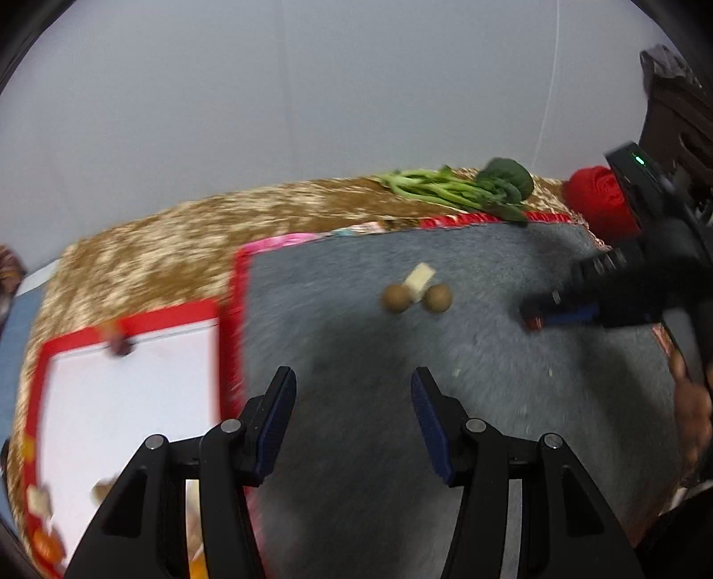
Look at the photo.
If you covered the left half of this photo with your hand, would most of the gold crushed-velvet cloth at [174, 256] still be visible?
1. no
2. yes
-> 1. no
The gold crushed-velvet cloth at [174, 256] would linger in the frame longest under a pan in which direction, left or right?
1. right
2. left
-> 2. left
